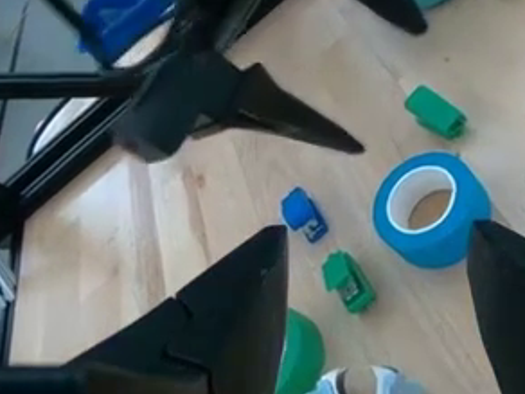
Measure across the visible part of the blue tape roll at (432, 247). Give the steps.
Actual span ≈ 5.9 cm
Edge pixels: (394, 248), (470, 172)
Apparent span = √((470 − 394)² + (248 − 172)²) = 107 px
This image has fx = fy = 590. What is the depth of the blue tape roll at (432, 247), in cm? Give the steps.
Depth = focal length × actual span ÷ apparent span = 590 × 5.9 ÷ 107 = 32.5 cm
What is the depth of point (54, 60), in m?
3.130
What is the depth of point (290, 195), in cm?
40.0
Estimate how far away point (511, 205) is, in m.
0.321
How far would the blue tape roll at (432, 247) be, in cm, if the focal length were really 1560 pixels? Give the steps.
Depth = focal length × actual span ÷ apparent span = 1560 × 5.9 ÷ 107 = 86.0 cm
